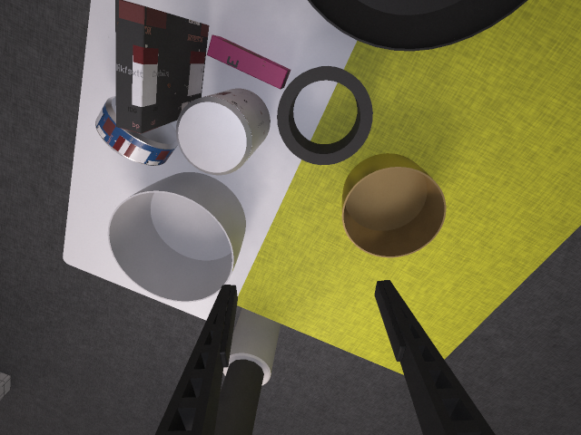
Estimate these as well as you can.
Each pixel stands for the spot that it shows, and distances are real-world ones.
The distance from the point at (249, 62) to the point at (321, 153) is 12.3 cm.
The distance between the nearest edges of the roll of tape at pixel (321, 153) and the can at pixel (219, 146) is 1.6 cm.
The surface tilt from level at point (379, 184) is 0°.
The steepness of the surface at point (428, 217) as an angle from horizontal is 87°.
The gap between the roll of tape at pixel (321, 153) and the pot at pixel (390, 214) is 2.3 cm.
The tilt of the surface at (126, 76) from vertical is 90°.
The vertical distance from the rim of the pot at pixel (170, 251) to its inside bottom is 8.7 cm.
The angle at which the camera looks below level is 63°.
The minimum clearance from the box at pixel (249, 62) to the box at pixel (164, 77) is 1.1 cm.
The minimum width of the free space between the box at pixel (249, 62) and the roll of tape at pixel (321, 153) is 0.6 cm.
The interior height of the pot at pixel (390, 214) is 6.1 cm.
